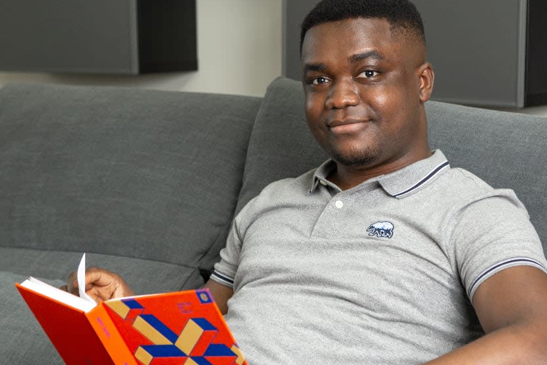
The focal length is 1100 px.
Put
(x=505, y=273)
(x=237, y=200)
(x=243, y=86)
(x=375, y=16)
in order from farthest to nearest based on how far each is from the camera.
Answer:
(x=243, y=86)
(x=237, y=200)
(x=375, y=16)
(x=505, y=273)

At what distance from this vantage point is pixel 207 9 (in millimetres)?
2945

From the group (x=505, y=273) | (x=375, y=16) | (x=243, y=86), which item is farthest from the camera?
(x=243, y=86)

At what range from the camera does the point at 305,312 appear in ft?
5.10

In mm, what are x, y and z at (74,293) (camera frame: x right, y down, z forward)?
(-289, 161, 1580)

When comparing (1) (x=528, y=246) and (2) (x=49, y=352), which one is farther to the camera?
(2) (x=49, y=352)

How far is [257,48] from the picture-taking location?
2849mm

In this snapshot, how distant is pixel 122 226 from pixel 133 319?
0.90 meters

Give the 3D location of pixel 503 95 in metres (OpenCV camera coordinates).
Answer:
(0.45, -0.17, 2.17)

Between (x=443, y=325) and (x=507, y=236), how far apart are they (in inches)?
6.2

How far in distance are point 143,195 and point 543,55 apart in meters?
0.84

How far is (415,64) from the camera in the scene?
1692mm

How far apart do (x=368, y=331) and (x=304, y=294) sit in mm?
128

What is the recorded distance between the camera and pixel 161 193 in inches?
86.0

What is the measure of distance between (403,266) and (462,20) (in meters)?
0.83

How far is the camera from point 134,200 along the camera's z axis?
2.20 m

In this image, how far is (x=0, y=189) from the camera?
2383 mm

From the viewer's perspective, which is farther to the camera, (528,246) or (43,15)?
(43,15)

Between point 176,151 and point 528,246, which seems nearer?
point 528,246

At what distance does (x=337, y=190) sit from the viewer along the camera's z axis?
1.70 metres

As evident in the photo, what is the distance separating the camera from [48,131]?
2376 millimetres

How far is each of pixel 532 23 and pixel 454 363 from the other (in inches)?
39.2

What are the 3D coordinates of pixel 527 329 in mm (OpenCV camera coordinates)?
(308, 178, 1326)
